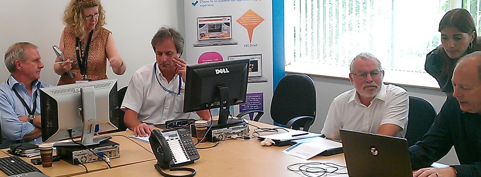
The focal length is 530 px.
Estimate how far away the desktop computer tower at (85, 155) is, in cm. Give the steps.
Opposite edges: (57, 155), (119, 147)
True size ≈ 32.9 cm
Apparent size = √((119 − 57)² + (155 − 147)²) = 63 px
Depth = focal length × true size ÷ apparent size = 530 × 32.9 ÷ 63 = 276.8 cm
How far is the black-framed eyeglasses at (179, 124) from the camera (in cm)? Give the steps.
Opposite edges: (165, 125), (189, 121)
True size ≈ 15.7 cm
Apparent size = √((189 − 165)² + (125 − 121)²) = 24 px
Depth = focal length × true size ÷ apparent size = 530 × 15.7 ÷ 24 = 346.7 cm
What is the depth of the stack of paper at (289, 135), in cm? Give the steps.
Opposite edges: (257, 136), (321, 134)
True size ≈ 37.9 cm
Apparent size = √((321 − 257)² + (136 − 134)²) = 64 px
Depth = focal length × true size ÷ apparent size = 530 × 37.9 ÷ 64 = 313.9 cm
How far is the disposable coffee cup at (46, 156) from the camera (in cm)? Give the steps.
Opposite edges: (45, 143), (48, 167)
True size ≈ 12.1 cm
Apparent size = √((48 − 45)² + (167 − 143)²) = 24 px
Depth = focal length × true size ÷ apparent size = 530 × 12.1 ÷ 24 = 267.2 cm
